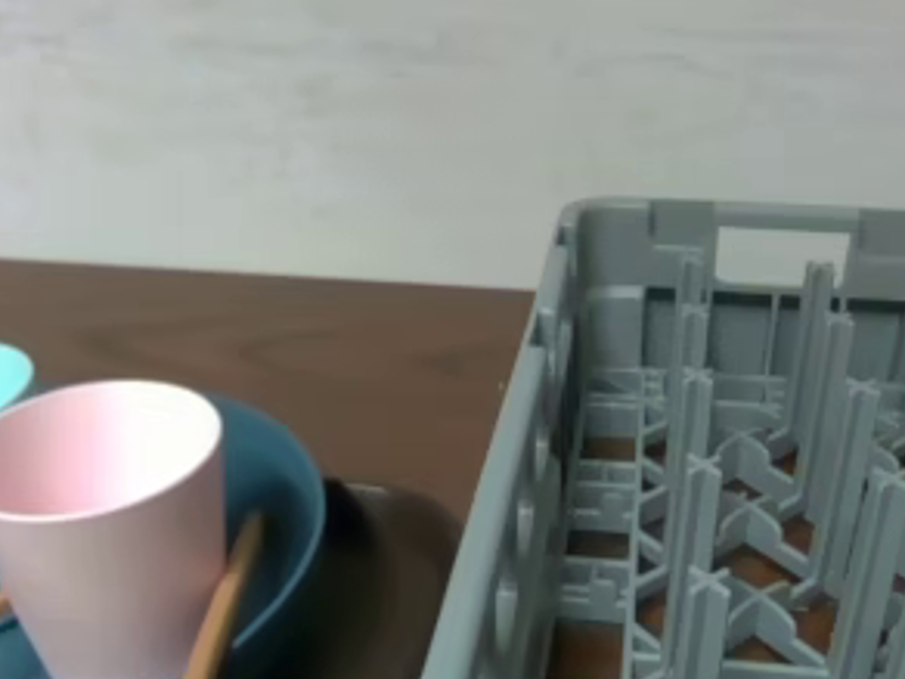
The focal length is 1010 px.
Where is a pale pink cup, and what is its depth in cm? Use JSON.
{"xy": [85, 472], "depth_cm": 32.7}
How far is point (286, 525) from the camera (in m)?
0.350
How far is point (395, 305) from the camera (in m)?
0.608
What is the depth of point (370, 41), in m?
0.566
